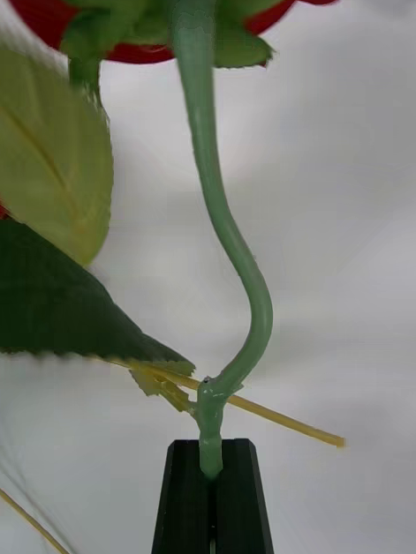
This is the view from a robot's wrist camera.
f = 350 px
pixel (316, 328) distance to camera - 17 centimetres.
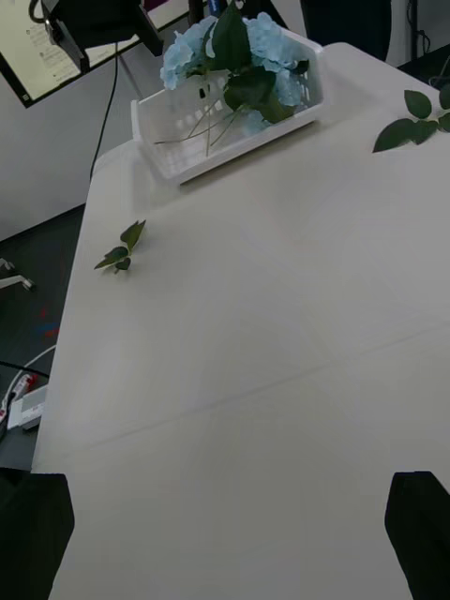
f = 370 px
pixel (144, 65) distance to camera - 194 centimetres.
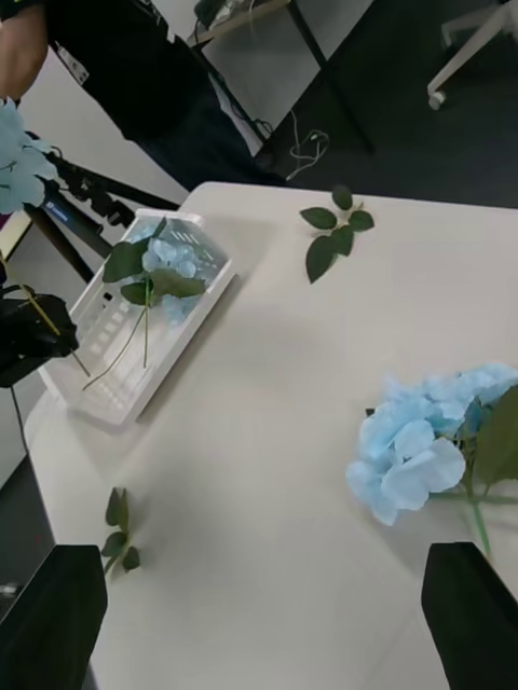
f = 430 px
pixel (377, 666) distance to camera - 34 centimetres.
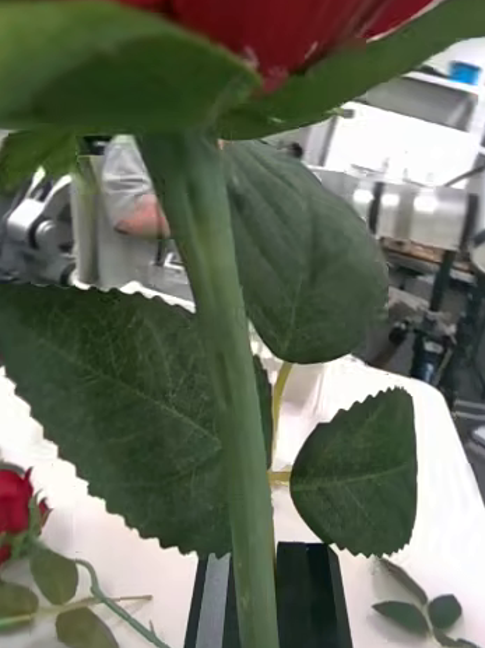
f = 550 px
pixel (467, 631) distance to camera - 56 centimetres.
